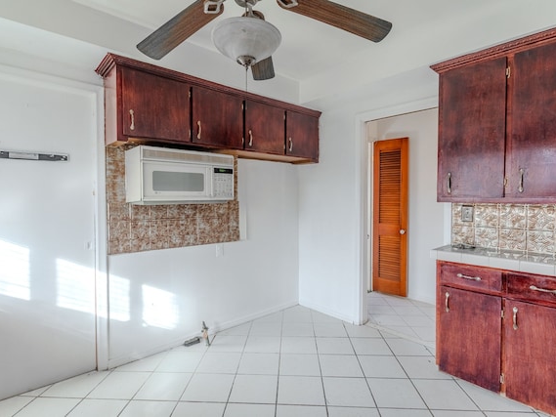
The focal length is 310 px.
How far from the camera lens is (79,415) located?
190cm

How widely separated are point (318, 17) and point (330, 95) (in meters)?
1.62

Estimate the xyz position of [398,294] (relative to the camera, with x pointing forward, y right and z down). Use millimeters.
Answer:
(4212, 1620, 1161)

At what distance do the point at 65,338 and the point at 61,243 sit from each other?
690mm

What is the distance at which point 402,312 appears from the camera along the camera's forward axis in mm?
3578

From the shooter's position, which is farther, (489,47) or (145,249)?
(145,249)

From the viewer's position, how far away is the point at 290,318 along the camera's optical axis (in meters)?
3.41

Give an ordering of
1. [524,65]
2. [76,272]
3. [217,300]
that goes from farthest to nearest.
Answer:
[217,300]
[76,272]
[524,65]

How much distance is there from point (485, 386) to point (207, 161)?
2536 mm

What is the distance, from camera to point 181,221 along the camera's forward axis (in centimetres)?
280

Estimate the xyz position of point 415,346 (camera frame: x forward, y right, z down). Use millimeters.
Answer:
(2758, 1216, 1217)

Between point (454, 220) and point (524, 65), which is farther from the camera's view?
point (454, 220)

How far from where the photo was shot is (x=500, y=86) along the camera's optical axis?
2.03 metres

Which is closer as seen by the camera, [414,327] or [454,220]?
[454,220]

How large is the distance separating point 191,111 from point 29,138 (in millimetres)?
1085

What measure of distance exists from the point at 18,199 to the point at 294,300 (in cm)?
285

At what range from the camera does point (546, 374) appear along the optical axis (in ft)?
6.00

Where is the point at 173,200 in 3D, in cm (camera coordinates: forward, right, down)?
(237, -79, -6)

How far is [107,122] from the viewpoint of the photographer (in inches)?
90.8

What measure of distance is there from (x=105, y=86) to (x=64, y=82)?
26 centimetres

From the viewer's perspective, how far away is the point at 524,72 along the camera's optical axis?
1946mm

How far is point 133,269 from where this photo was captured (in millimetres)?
2519

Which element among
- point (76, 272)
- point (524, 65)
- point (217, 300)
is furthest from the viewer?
point (217, 300)
